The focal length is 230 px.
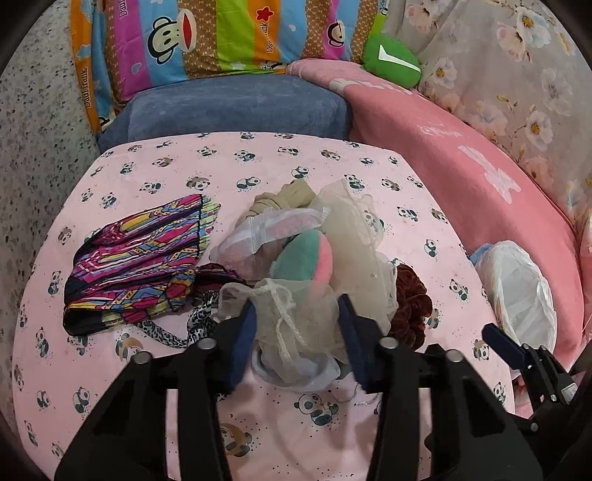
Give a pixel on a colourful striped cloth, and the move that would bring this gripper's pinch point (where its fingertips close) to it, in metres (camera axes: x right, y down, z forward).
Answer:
(137, 262), offset (-0.167, -0.011, 0.065)

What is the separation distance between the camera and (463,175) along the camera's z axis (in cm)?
42.5

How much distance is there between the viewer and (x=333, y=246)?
0.154 meters

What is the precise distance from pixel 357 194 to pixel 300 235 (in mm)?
204

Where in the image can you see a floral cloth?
(518, 74)

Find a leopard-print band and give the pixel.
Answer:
[162,333]

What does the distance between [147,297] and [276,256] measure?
0.405ft

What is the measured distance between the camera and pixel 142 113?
454mm

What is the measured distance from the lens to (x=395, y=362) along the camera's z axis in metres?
0.065

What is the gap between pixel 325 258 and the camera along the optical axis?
0.136 m

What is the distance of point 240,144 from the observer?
14.43 inches

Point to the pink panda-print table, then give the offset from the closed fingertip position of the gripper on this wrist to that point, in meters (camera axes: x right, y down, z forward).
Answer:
(148,177), offset (-0.229, -0.131, 0.158)

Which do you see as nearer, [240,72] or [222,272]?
[222,272]

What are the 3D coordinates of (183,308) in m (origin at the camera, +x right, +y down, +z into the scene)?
(-0.105, 0.063, 0.185)

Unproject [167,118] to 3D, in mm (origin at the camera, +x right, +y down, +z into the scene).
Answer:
(-322, -303, 439)

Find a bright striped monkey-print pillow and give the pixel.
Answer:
[207,40]

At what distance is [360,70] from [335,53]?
0.518 ft

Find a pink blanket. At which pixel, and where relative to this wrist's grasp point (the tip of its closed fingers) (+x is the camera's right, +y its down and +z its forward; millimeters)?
(462, 155), offset (427, -253, 312)

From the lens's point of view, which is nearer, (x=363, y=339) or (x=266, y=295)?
(x=363, y=339)

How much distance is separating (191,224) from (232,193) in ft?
0.237

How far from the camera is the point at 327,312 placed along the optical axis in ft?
0.353

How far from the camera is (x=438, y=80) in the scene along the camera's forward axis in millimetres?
810

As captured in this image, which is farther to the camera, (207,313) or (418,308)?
(418,308)
